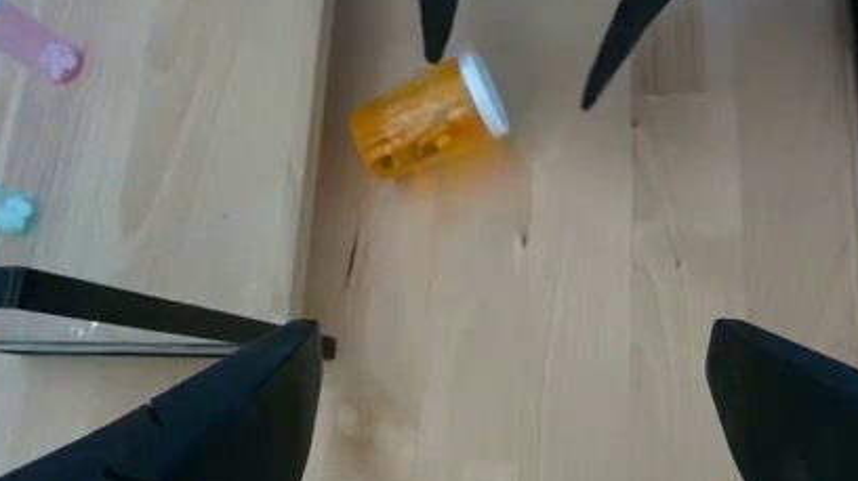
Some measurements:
Q: With respect to the gripper, is the yellowish pill bottle at (438, 116) located on the left or on the right?
A: left
Q: How far should I advance the hand so its fingertips are level with the yellowish pill bottle at (438, 116)?
A: 8.6 inches
